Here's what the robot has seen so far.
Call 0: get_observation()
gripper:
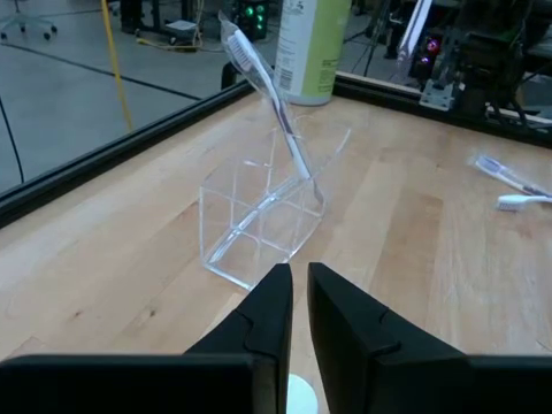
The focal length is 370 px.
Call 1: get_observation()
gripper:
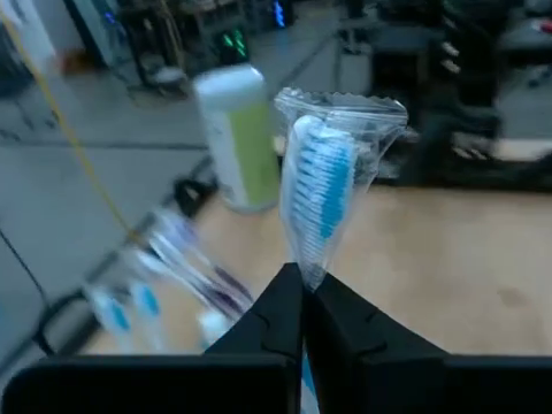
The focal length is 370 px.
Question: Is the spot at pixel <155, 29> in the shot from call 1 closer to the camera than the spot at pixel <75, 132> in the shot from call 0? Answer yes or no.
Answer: no

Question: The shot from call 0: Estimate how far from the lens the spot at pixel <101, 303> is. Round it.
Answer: roughly 26 cm

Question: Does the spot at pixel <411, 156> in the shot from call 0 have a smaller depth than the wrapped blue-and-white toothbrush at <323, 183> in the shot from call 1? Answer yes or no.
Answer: no

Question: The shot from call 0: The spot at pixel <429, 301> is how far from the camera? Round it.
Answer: roughly 30 cm

